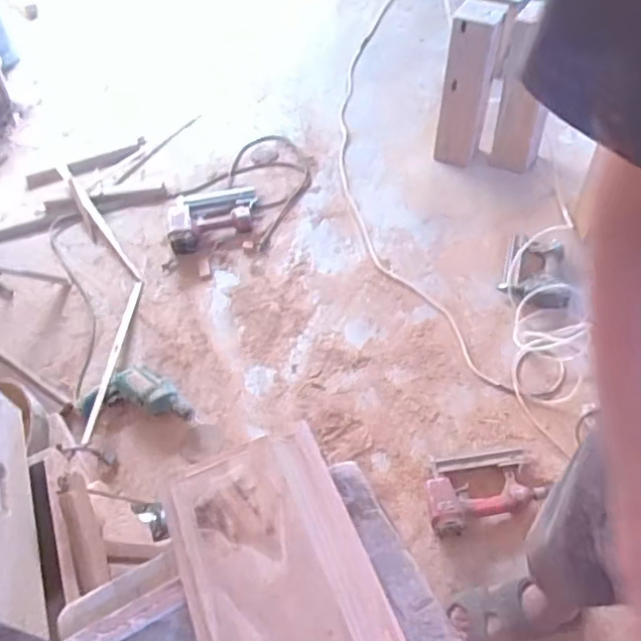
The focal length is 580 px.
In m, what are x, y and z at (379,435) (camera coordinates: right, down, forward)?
(0.136, 0.266, 1.340)

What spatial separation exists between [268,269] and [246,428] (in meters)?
0.495

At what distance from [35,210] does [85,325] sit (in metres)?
0.494

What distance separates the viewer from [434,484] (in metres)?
1.221

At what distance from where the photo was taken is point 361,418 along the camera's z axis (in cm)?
136.4

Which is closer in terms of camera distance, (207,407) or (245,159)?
(207,407)

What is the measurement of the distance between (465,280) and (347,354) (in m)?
0.422

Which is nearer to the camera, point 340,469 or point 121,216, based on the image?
point 340,469

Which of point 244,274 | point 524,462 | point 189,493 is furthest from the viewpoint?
point 244,274

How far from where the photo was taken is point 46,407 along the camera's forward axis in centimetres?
134.1

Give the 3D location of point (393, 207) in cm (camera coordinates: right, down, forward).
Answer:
(22.3, -34.7, 177.7)

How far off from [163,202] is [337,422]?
0.911 meters

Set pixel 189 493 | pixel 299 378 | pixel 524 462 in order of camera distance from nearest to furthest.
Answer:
pixel 189 493 → pixel 524 462 → pixel 299 378

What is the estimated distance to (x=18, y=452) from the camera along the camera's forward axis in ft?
2.634

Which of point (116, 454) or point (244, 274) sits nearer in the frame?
point (116, 454)

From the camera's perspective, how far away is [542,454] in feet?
4.209

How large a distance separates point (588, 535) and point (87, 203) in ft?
5.442

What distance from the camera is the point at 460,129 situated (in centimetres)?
182.9

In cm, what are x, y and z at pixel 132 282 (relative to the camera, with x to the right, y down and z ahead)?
(-52.9, -10.6, 163.7)

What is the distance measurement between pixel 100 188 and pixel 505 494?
146.1 centimetres

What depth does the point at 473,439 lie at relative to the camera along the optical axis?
1326 millimetres

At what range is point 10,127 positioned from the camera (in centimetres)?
206.4

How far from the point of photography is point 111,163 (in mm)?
1887
